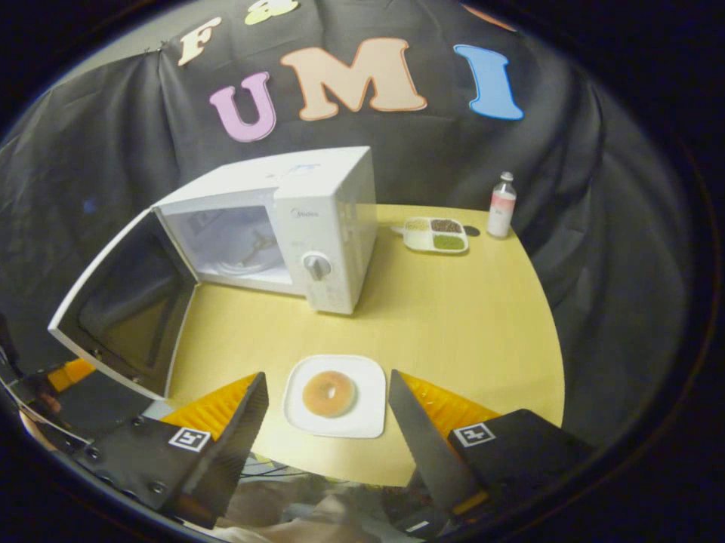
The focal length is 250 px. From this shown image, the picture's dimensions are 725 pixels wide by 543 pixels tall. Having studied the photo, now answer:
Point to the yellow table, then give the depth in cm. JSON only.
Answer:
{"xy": [469, 317], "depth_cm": 38.8}

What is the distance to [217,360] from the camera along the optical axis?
348 millimetres

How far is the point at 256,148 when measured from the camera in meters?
0.658

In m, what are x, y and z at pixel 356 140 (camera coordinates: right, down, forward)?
(-0.001, -0.423, 0.594)

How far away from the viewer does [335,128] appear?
0.573 meters

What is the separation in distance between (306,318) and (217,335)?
19.0 cm

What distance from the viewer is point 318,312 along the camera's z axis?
43.1 centimetres

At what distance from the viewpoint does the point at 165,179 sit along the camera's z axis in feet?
2.046

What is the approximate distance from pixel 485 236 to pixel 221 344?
673 millimetres

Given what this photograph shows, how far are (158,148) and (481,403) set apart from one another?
1.200 m

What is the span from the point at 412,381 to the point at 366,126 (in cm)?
67.9

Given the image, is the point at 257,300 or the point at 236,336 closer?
the point at 236,336

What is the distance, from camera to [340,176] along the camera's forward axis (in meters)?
0.289

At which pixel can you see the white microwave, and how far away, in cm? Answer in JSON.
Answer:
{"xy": [295, 226], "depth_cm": 29.6}

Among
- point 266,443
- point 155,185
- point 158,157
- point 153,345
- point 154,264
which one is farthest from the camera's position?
point 155,185

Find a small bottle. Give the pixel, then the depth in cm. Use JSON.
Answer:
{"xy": [501, 205], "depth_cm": 49.4}

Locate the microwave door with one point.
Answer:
(121,309)

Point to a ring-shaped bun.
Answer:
(329, 394)

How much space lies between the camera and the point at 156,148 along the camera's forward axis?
52.2cm

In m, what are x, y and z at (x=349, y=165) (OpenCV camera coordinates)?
(-0.014, -0.180, 0.328)

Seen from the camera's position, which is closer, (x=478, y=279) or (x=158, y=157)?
(x=478, y=279)

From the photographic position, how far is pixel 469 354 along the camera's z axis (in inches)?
13.01

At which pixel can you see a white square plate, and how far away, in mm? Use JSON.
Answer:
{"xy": [371, 377], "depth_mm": 314}
